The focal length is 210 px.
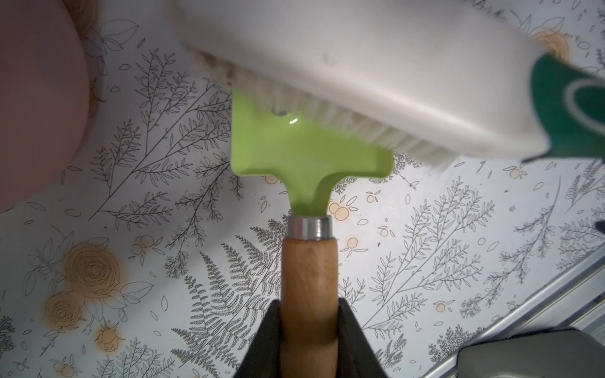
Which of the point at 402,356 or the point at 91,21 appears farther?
the point at 402,356

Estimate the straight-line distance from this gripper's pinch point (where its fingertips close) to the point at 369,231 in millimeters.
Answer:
90

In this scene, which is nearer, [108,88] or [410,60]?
[410,60]

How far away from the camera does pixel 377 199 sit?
0.540 feet

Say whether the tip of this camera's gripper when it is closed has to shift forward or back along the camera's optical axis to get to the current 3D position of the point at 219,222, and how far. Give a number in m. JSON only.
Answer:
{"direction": "forward", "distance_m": 0.066}

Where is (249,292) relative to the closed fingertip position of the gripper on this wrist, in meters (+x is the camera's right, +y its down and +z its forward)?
(-0.046, 0.028, 0.076)

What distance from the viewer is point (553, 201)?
17.2cm

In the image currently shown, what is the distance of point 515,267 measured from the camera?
0.591 feet

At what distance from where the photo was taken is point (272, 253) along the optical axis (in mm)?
167

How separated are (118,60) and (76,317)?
187 mm

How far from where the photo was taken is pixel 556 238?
0.583ft

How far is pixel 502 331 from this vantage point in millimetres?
190

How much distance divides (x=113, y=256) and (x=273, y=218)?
0.125 metres

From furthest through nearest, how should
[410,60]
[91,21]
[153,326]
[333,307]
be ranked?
[153,326] → [91,21] → [333,307] → [410,60]

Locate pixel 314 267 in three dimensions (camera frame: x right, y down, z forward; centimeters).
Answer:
(0.3, 2.6, 7.3)

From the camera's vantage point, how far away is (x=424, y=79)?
0.048 meters

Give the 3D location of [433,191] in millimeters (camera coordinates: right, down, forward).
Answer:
(99, 3, 166)

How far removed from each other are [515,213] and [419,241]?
0.081 m

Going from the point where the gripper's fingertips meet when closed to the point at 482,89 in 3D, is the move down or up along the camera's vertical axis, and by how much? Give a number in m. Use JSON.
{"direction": "up", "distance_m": 0.072}

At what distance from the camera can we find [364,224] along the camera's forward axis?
0.548 feet

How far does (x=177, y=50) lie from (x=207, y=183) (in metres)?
0.086

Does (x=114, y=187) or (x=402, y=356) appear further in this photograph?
(x=402, y=356)

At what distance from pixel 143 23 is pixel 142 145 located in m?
0.074

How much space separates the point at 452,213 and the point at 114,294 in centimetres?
27.4

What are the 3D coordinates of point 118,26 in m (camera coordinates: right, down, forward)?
(-0.122, -0.099, 0.138)

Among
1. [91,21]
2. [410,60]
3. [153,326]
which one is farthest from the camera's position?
[153,326]

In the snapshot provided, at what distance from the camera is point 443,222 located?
17.0 centimetres
